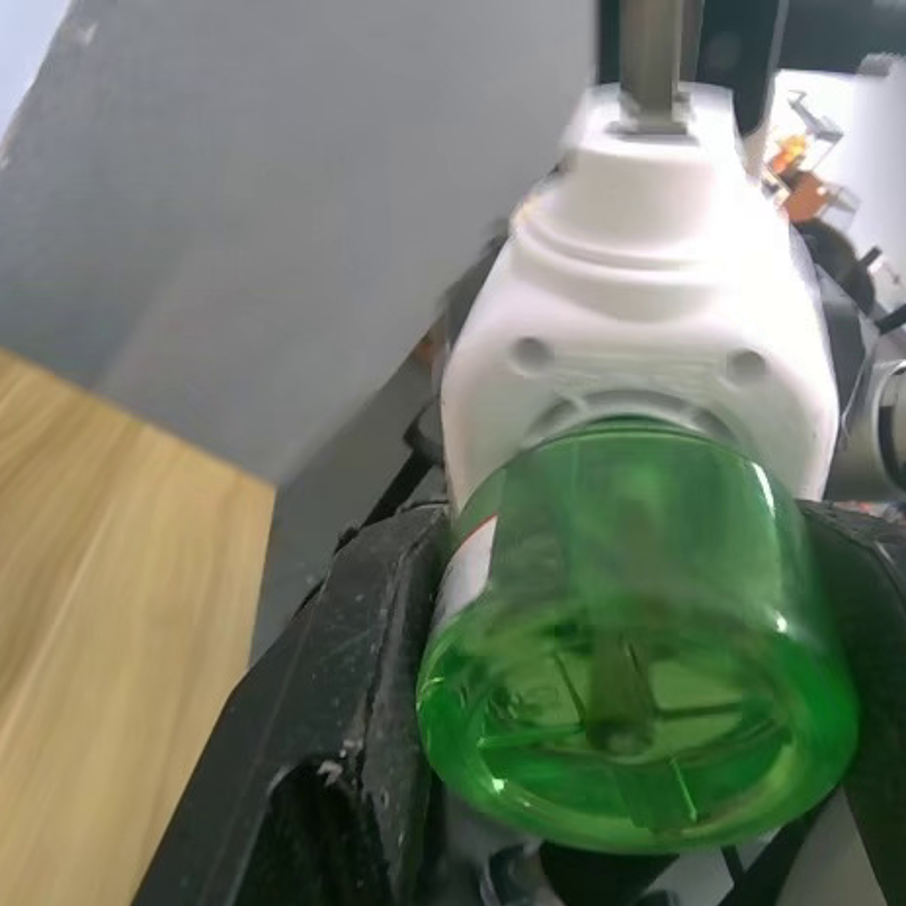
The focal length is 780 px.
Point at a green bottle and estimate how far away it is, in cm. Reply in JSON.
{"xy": [635, 682], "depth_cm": 7.1}
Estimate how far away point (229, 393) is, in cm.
81.1
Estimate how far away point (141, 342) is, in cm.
73.9
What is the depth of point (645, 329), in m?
0.088
